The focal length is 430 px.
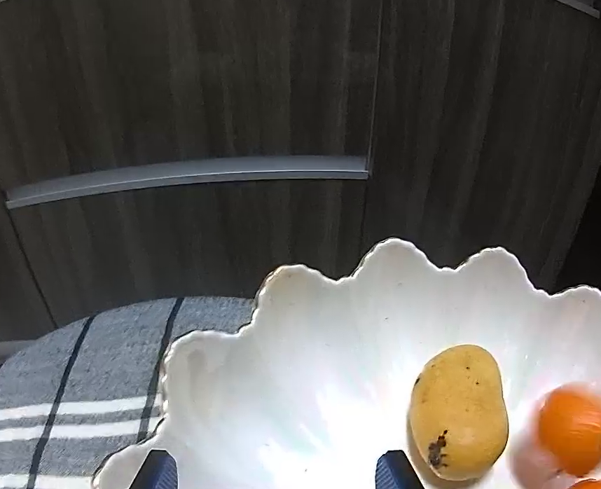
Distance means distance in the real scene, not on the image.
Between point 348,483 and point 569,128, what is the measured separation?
69.3 centimetres

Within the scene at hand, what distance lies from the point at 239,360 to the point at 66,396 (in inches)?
4.91

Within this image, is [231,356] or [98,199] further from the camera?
[98,199]

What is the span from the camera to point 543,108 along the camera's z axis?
1.948 ft

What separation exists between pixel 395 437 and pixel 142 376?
0.490 ft

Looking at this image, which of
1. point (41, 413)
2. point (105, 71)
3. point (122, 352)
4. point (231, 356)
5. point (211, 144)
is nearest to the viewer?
point (231, 356)

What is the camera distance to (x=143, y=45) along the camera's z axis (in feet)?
1.680

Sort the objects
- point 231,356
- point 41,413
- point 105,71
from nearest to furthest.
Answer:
1. point 231,356
2. point 41,413
3. point 105,71

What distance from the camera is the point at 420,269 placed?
0.739 ft

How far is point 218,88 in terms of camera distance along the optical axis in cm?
56.2

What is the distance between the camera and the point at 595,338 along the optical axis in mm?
196

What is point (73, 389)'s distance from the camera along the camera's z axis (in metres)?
0.224

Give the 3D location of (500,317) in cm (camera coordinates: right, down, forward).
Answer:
(11.2, 3.5, 22.1)

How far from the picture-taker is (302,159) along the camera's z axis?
635 millimetres

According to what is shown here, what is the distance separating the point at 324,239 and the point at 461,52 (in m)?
0.374

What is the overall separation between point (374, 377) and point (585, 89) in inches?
26.13

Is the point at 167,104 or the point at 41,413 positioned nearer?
the point at 41,413

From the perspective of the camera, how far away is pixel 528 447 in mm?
188

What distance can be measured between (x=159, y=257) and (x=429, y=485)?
0.611 metres

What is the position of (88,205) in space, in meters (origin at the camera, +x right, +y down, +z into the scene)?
(-0.331, -0.076, 0.628)

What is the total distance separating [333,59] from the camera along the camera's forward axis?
1.810 feet

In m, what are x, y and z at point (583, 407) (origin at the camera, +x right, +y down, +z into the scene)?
(0.128, 0.063, 0.151)

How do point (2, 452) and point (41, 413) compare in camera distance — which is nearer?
point (2, 452)
